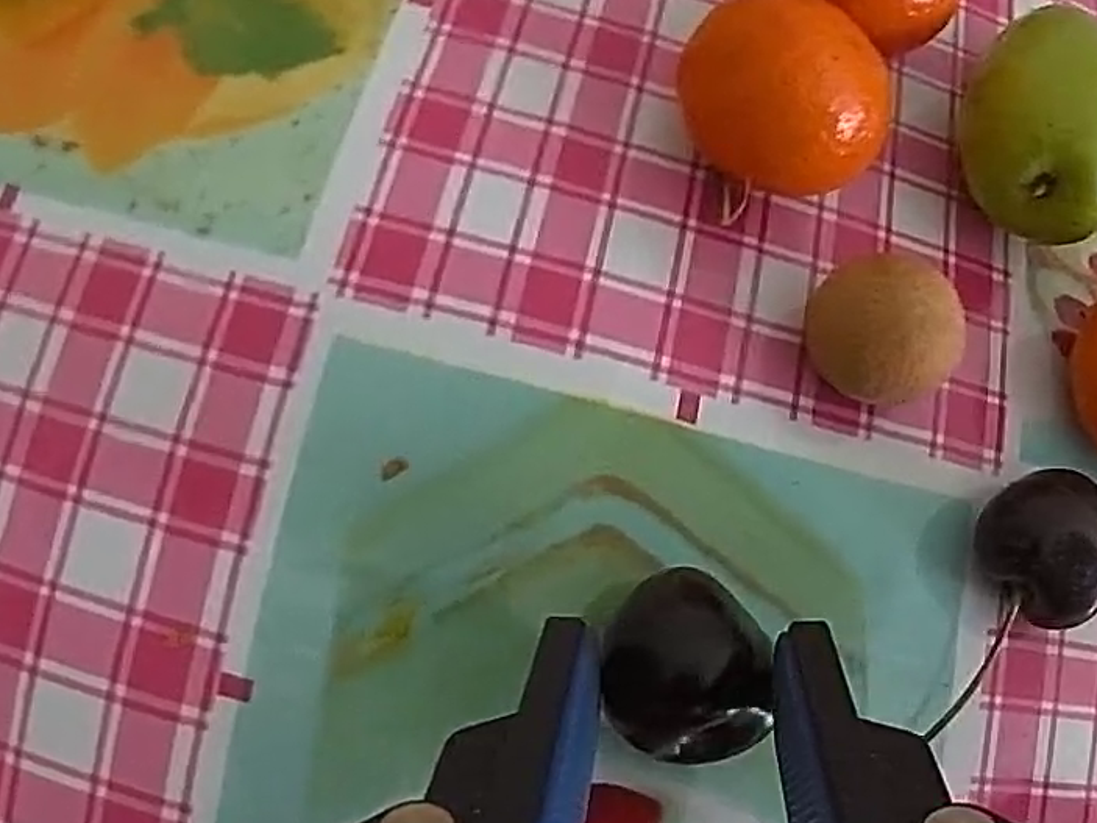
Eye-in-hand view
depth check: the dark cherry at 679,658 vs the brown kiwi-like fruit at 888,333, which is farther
the brown kiwi-like fruit
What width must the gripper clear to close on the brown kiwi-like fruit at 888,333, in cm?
roughly 2.7 cm
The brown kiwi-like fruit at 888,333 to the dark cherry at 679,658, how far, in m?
roughly 0.060 m
